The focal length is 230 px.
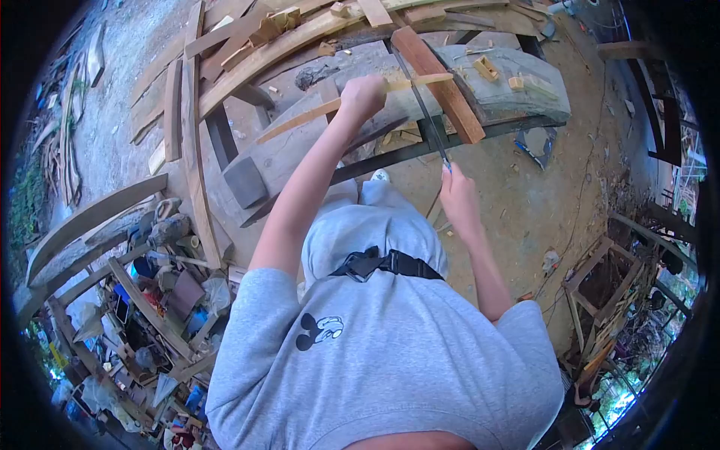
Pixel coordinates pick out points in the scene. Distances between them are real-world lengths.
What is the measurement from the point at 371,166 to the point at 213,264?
0.50 meters

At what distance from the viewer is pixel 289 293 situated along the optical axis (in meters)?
0.23

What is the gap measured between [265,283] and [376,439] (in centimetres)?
17.9

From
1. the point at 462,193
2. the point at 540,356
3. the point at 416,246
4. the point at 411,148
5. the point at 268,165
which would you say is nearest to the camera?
the point at 540,356

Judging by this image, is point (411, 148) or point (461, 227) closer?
point (461, 227)

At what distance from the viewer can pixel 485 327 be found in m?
0.22

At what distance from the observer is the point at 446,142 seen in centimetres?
52.2

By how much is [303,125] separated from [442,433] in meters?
0.52

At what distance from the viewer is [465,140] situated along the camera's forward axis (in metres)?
0.43

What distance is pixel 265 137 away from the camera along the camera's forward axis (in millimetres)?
351

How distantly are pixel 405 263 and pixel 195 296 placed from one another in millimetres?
1390

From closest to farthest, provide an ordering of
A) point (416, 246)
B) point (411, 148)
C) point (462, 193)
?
1. point (462, 193)
2. point (416, 246)
3. point (411, 148)

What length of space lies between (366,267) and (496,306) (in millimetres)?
237

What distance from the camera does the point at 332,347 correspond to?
0.615 feet

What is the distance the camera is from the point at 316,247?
0.41 meters

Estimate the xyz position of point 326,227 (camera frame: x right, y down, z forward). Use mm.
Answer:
(-67, -9, 440)

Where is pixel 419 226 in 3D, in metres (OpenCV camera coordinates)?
(0.113, -0.013, 0.435)

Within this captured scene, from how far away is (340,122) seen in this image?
30.7 cm

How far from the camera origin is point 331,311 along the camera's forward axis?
9.44 inches

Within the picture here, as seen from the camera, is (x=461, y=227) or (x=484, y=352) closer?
(x=484, y=352)

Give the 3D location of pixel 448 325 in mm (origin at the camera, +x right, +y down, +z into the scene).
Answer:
(90, 95, 211)

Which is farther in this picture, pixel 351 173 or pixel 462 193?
pixel 351 173

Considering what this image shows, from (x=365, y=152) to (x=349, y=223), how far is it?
0.83 meters
